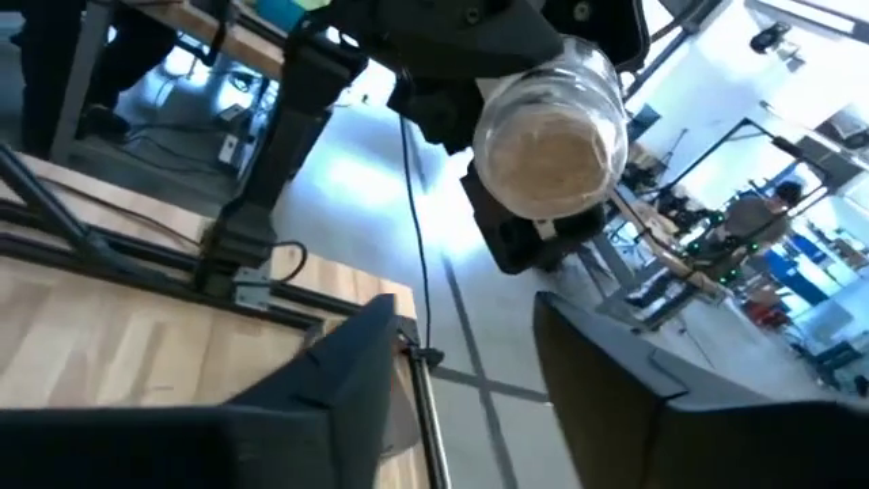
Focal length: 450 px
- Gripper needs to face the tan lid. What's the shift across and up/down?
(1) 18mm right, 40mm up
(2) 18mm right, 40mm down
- 1
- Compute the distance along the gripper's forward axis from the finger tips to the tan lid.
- 14mm
